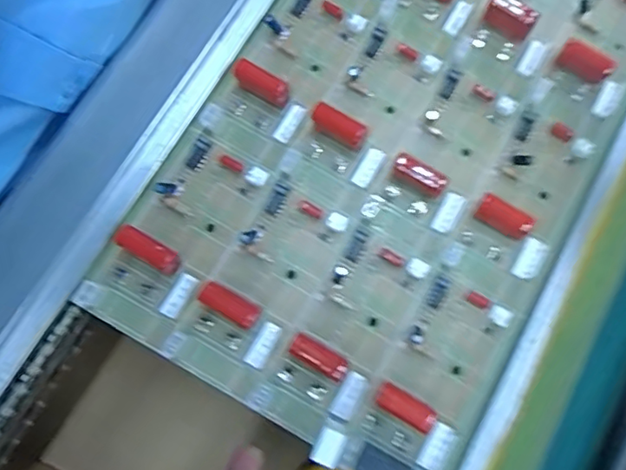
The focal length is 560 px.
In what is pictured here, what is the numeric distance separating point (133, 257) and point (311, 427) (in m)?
0.113

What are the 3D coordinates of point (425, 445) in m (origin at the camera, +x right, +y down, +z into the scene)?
(0.051, 0.093, 0.255)

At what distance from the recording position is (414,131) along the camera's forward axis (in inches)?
11.04

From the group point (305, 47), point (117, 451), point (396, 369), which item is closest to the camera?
point (396, 369)

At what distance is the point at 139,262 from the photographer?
10.93 inches

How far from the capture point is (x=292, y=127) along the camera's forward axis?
282 mm

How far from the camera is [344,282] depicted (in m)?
0.270

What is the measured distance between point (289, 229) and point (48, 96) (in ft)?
0.414

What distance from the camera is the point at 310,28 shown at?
29.1 centimetres

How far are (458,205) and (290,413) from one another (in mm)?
125

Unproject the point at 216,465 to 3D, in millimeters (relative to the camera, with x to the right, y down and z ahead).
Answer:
(-59, 145, 383)

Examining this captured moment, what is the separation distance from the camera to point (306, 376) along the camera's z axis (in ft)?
0.873

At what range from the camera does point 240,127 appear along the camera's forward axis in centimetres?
28.5

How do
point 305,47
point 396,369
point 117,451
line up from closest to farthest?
1. point 396,369
2. point 305,47
3. point 117,451

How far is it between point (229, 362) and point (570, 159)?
0.195 m

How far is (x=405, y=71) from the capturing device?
28.5 cm

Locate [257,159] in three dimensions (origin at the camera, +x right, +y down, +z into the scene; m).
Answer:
(-0.027, -0.038, 0.283)

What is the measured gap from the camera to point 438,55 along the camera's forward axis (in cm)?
28.3

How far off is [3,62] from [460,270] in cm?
21.9

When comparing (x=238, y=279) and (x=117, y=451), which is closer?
(x=238, y=279)

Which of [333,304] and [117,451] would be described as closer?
[333,304]

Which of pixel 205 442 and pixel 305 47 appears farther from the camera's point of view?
pixel 205 442

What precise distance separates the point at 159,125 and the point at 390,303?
141mm
